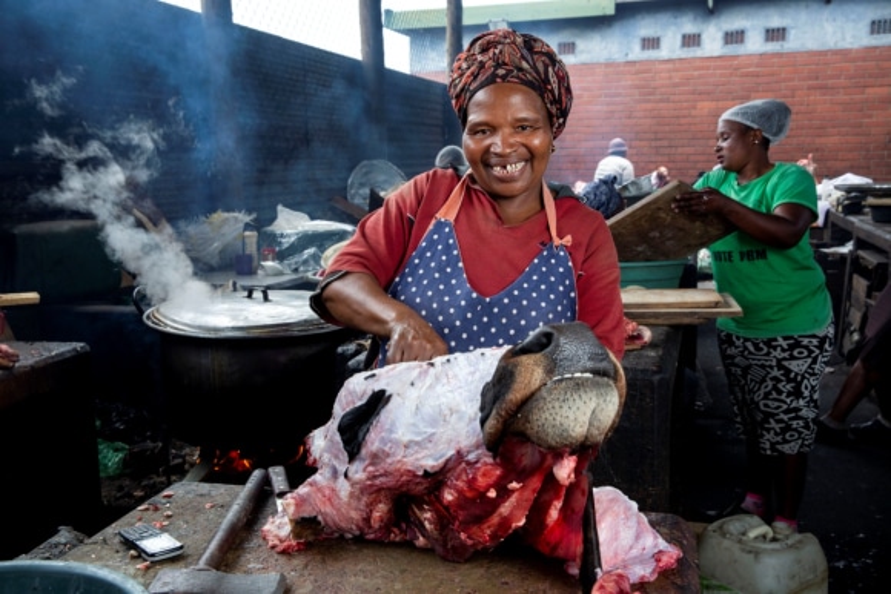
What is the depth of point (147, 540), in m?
2.10
